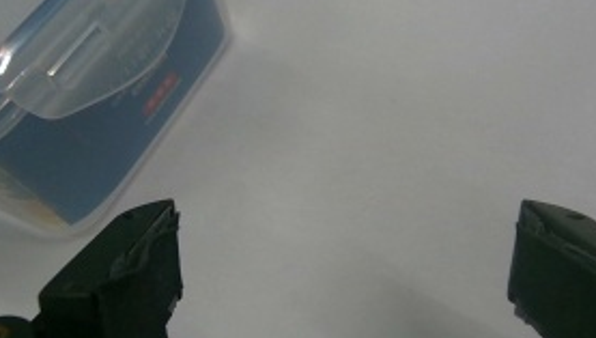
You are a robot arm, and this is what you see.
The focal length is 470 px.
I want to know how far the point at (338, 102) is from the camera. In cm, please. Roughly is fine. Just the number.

18

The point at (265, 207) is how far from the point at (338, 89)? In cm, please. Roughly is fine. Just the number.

6

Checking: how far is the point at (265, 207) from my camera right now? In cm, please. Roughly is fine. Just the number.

16

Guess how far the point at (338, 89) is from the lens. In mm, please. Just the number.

183

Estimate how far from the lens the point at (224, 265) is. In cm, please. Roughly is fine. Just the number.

15

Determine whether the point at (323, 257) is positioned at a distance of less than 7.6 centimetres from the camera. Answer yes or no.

No.

